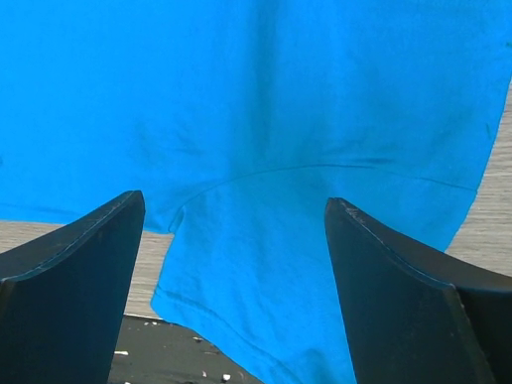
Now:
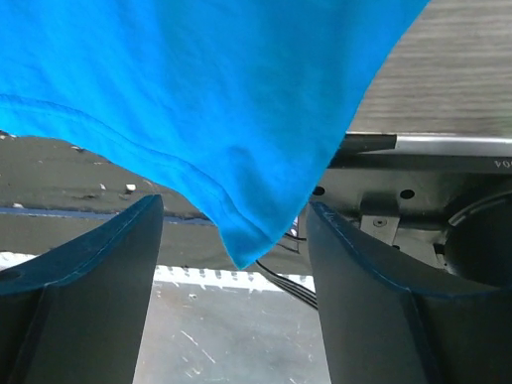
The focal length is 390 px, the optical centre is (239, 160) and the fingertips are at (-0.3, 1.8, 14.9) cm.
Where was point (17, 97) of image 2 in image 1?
[179, 296]
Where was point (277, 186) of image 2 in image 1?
[343, 382]
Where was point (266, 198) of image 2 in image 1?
out of view
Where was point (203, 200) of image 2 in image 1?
out of view
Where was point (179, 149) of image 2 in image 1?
[271, 347]
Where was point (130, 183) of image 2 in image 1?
[227, 373]
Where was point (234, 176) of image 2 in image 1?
[311, 372]
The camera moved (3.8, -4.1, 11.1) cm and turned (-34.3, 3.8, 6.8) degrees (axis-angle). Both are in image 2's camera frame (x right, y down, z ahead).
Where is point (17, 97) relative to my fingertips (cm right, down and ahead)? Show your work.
In image 1: (179, 296)
Lens distortion: small
With the camera's turn undone = (179, 296) rotated by (34.3, -3.8, -6.8) degrees = (156, 63)
Shift in x = 156 − 17 = 139 px
Pixels from centre = 156 − 239 = -83 px
Depth = (focal length × move right − pixels from centre × move ahead) ÷ shift = (390 × 3.8 − (-83) × 11.1) ÷ 139 = (1482 − (-921.3)) ÷ 139 = 2403.3 ÷ 139 = 17.3 cm
Right of the camera ≈ -10.0 cm
Down from the camera ≈ -2.8 cm
From the fingertips = (right, down, depth) − fingertips = (-10.0, -2.8, 17.3) − (-0.3, 1.8, 14.9) = (-9.7, -4.6, 2.4) cm
Would closing now pinch that exact spot? no
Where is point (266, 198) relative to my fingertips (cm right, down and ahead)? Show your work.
In image 1: out of view, so can't triangulate
Estimated depth ≈ 18.2 cm
Right of the camera = (x − centre x) × depth ÷ focal length = (266 − 239) × 18.2 ÷ 390 = 1.3 cm
Down from the camera = (y − centre y) × depth ÷ focal length = (198 − 160) × 18.2 ÷ 390 = 1.8 cm
From the fingertips = (right, down, depth) − fingertips = (1.3, 1.8, 18.2) − (-0.3, 1.8, 14.9) = (1.6, 0.0, 3.3) cm
Would closing now pinch that exact spot? no
